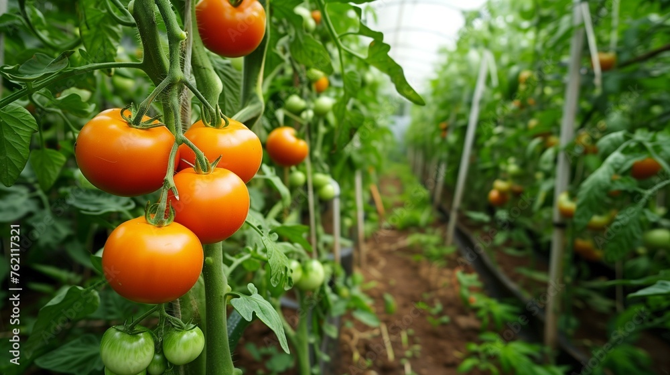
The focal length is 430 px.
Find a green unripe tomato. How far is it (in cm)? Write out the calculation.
Pixel: (183, 345)
Edge pixels: (163, 353), (204, 337)
Size in the image = √((204 − 163)² + (353 − 337)²) = 44 px
Real size ≈ 3.8 cm
Distance from the camera = focal length × real size ÷ size in the image = 430 × 3.8 ÷ 44 = 37.1 cm
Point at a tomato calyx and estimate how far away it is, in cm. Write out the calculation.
Pixel: (139, 118)
Edge pixels: (121, 112), (163, 126)
Size in the image = √((163 − 121)² + (126 − 112)²) = 44 px
Real size ≈ 3.6 cm
Distance from the camera = focal length × real size ÷ size in the image = 430 × 3.6 ÷ 44 = 35.2 cm
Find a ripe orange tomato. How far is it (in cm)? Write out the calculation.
Pixel: (122, 155)
Edge pixels: (77, 140), (167, 168)
Size in the image = √((167 − 77)² + (168 − 140)²) = 94 px
Real size ≈ 7.4 cm
Distance from the camera = focal length × real size ÷ size in the image = 430 × 7.4 ÷ 94 = 33.9 cm
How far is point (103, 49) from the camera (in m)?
0.54
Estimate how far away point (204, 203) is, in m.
0.34
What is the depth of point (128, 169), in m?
0.34
